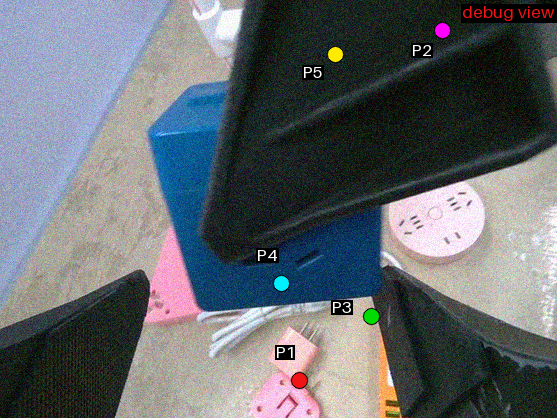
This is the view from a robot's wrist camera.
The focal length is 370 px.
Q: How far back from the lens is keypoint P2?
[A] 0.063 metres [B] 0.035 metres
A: [A] 0.063 metres
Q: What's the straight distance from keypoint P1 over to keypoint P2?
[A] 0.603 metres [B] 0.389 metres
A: [B] 0.389 metres
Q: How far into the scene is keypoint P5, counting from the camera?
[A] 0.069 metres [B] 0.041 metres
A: [A] 0.069 metres
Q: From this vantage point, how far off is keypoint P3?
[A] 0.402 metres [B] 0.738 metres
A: [A] 0.402 metres
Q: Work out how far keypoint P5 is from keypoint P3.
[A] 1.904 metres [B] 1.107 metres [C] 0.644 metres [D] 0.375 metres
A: [D] 0.375 metres
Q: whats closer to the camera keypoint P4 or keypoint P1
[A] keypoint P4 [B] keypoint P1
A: [A] keypoint P4
